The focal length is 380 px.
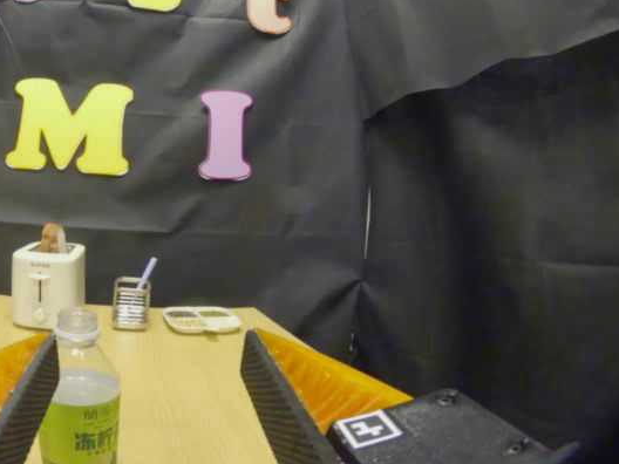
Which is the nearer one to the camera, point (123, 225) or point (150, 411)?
point (150, 411)

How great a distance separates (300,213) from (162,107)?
52.5 cm

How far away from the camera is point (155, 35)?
887 mm

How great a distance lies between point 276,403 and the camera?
0.112 meters

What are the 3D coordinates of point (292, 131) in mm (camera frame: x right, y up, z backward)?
(-40, 333, -1085)

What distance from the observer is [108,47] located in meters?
0.822

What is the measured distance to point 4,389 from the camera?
78mm

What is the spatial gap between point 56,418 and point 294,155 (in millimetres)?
1006

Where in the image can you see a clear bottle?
(81, 409)

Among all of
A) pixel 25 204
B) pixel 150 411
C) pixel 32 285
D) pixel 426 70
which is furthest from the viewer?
pixel 426 70

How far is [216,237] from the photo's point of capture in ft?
3.305

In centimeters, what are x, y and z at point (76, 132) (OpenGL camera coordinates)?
(-59.1, 29.4, -80.9)

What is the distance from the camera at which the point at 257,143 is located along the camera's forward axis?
104.6 centimetres

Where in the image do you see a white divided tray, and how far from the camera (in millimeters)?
(202, 320), 738 millimeters

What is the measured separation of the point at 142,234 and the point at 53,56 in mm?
635

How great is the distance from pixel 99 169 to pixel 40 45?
46.3 cm

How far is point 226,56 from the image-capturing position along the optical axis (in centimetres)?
99.7

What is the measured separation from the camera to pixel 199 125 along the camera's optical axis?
96.7cm

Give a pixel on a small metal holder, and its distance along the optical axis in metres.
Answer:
(131, 301), 0.676 metres

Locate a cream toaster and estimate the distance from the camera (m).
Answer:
(48, 282), 0.530 m

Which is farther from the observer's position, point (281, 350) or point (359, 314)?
point (359, 314)
